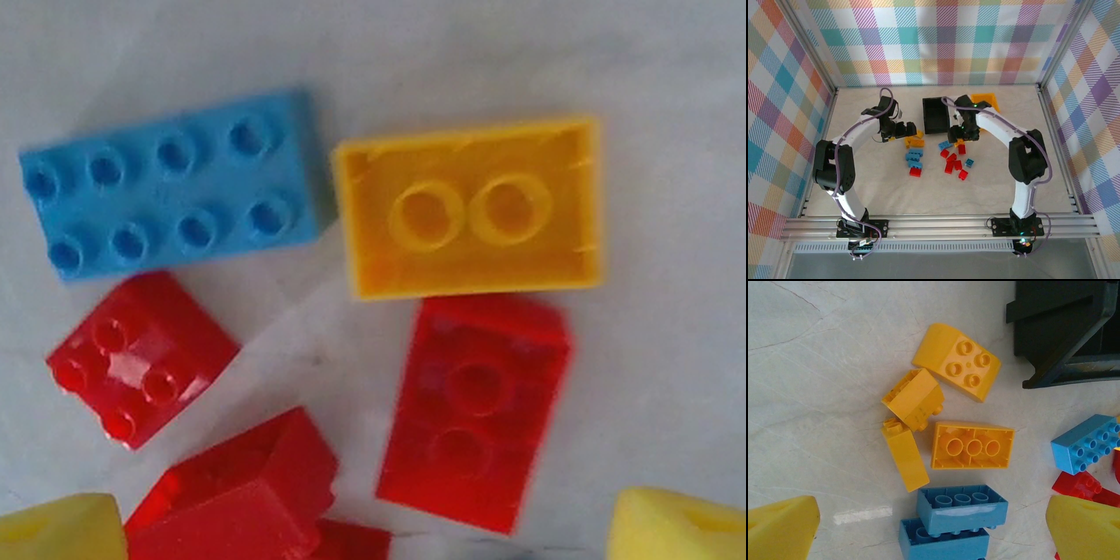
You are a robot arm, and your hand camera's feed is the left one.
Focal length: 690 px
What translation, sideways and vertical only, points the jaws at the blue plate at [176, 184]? Left: 4 cm, up: 2 cm
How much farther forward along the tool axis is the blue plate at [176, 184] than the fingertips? Roughly 7 cm
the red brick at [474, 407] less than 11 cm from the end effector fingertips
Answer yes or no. Yes
